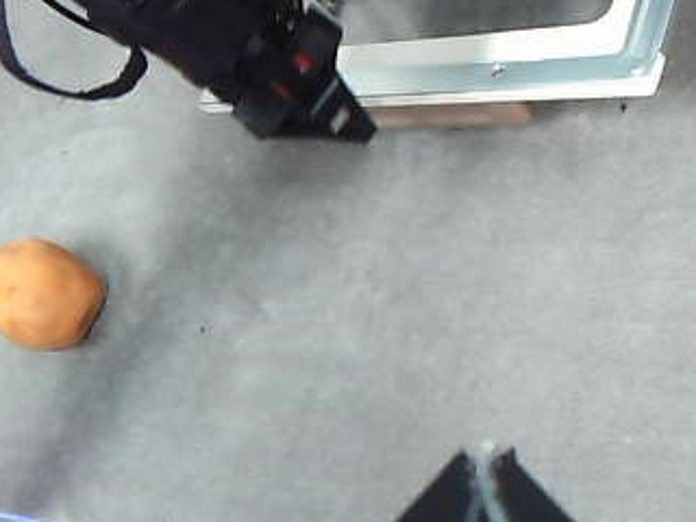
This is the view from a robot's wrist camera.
Which one is deeper in the image, the point at (x=20, y=151) or the point at (x=257, y=318)? Reply in plain English. The point at (x=20, y=151), by depth.
how far away is the point at (x=68, y=425) from the camera in this shot
Reply in plain English. It's roughly 62.6 cm from the lens.
Compute the norm of the vector from the point at (x=68, y=425) to the point at (x=44, y=325). Reply in plain English. My estimate is 6.3 cm.
If I drew a straight line from the point at (x=255, y=177) to the point at (x=257, y=318), how long would it be? Reply in plain English. Looks like 10.1 cm.
How far is the point at (x=159, y=403) from me, looking through this camera? Reply in plain English. About 59.0 cm from the camera.
Which one is more in the foreground, the point at (x=407, y=381) or the point at (x=255, y=177)? Reply in plain English. Pretty sure it's the point at (x=407, y=381).
What depth would a depth sensor at the camera report for the point at (x=44, y=325)? Reply in plain English. Roughly 61.9 cm.
